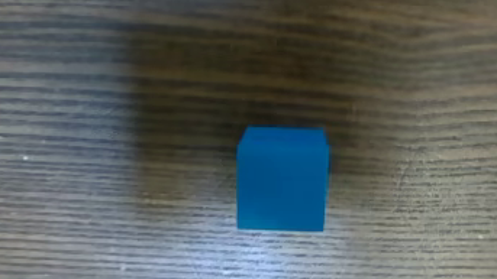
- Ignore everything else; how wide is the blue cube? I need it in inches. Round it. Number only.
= 1
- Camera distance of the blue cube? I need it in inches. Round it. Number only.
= 5
